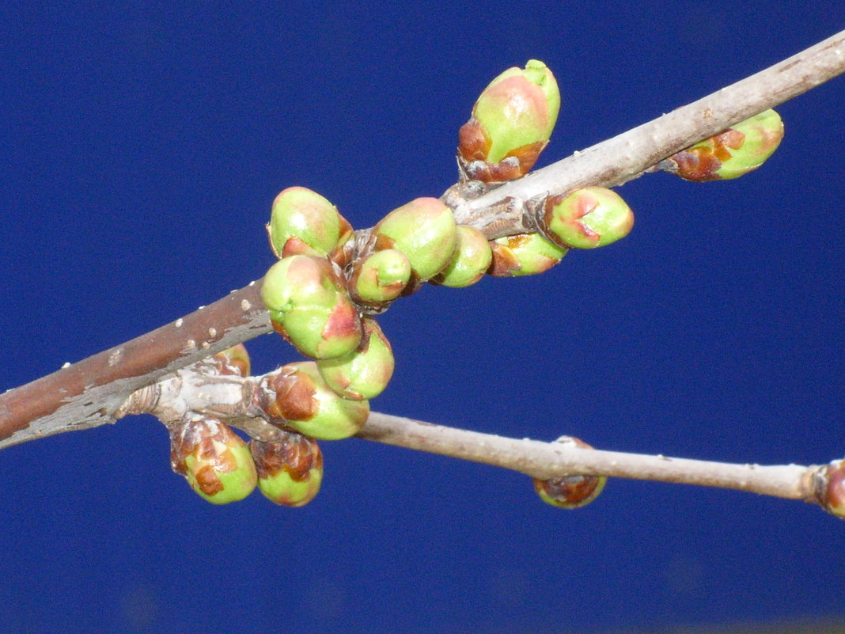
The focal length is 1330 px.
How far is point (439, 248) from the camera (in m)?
0.10
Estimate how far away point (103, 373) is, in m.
0.11
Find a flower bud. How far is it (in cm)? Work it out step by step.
Pixel: (729, 150)
Edges: (666, 171), (782, 128)
Apparent size = sqrt((782 - 666)**2 + (171 - 128)**2) = 124 px
Real size ~ 1.0 cm
Distance = focal length * real size / apparent size = 1330 * 1.0 / 124 = 10.7 cm
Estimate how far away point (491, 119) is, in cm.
10.3
